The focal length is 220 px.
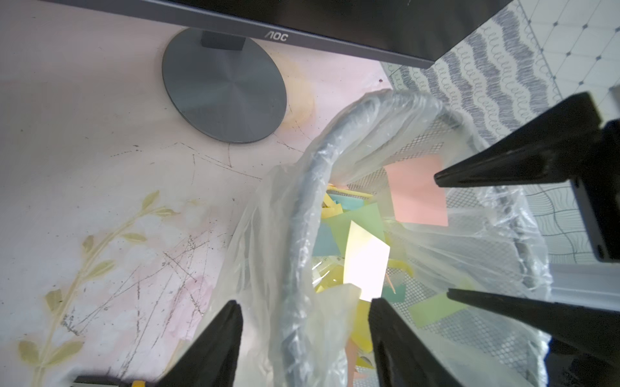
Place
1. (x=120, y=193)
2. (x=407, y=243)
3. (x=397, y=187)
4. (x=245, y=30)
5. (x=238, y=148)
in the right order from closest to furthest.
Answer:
(x=245, y=30) → (x=397, y=187) → (x=407, y=243) → (x=120, y=193) → (x=238, y=148)

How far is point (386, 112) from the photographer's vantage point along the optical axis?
0.138 metres

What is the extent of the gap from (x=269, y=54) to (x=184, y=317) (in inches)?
17.09

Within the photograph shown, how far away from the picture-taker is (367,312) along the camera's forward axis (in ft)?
0.706

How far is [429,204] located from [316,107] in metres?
0.315

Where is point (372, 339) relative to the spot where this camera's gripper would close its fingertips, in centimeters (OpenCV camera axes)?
(2.9, 1.3, 0.2)

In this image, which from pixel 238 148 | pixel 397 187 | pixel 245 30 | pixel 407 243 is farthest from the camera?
pixel 238 148

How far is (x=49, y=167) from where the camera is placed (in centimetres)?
24.9

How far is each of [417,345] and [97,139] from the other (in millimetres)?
378

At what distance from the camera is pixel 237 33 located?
0.193 meters

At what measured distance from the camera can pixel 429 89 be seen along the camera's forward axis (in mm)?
613

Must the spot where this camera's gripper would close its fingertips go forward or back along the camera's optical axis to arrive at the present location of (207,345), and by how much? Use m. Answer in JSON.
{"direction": "back", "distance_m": 0.027}

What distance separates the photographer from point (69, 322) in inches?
9.16

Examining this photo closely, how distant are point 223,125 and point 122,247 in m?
0.204

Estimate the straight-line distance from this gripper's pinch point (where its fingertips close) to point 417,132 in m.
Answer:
0.154

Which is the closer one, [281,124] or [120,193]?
[120,193]

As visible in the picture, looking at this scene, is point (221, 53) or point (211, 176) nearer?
point (211, 176)

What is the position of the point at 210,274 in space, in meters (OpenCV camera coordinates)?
(-0.135, 0.112, 0.304)

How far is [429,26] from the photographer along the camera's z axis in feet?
0.914

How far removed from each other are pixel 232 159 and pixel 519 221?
1.157 feet

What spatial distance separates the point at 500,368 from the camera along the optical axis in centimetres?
16.7

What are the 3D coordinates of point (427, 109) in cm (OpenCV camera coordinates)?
(8.7, -5.3, 15.5)

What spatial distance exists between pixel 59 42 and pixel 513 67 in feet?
2.604

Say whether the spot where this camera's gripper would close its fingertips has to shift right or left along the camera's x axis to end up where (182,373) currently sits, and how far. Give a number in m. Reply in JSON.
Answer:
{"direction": "left", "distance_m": 0.034}

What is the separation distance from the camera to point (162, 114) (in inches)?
12.43

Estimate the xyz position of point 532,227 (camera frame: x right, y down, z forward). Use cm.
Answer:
(19.6, 3.1, 18.8)

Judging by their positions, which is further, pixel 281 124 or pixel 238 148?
pixel 281 124
